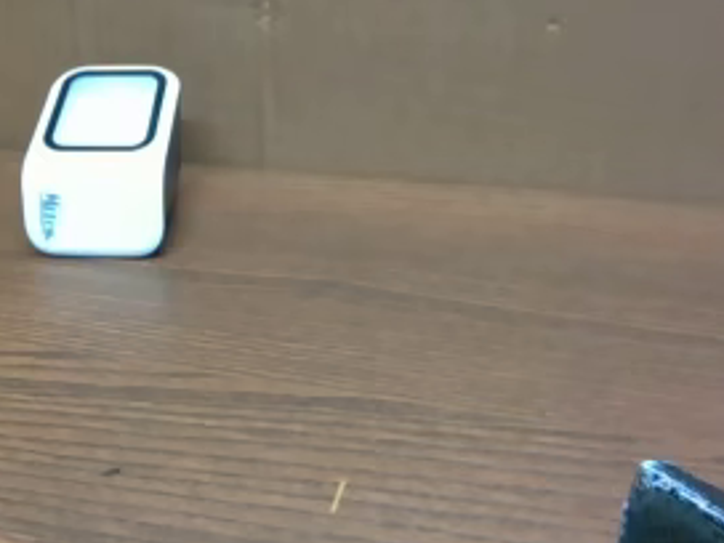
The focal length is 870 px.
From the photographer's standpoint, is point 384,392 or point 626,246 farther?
point 626,246

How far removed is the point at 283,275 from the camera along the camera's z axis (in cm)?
51.5

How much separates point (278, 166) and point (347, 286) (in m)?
0.184

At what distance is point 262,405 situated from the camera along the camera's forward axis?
41.0cm

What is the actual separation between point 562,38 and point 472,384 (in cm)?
26.8

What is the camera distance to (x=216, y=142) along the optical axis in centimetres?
65.8

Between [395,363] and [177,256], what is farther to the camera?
[177,256]

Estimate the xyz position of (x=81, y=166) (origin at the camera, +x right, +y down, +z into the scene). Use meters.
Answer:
(-0.170, -0.063, 0.501)

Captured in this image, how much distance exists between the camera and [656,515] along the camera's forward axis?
97 millimetres

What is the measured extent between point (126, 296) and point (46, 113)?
0.476 ft

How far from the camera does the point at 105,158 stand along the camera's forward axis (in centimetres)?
50.5

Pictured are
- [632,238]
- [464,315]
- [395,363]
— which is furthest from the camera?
[632,238]

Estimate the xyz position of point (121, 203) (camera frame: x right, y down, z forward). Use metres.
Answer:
(-0.145, -0.040, 0.506)

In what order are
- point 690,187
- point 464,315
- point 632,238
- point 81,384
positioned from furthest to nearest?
point 690,187
point 632,238
point 464,315
point 81,384

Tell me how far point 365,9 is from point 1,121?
32.2 cm

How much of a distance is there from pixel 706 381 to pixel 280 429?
0.202 m

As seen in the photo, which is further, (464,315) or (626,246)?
(626,246)

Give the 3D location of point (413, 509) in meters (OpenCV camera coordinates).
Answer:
(0.018, 0.093, 0.360)

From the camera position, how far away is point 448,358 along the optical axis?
0.451m

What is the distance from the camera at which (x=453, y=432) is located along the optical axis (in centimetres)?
40.2

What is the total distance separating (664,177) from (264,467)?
1.238 ft

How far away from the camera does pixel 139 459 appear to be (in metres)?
0.373

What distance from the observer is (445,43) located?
59.8 cm
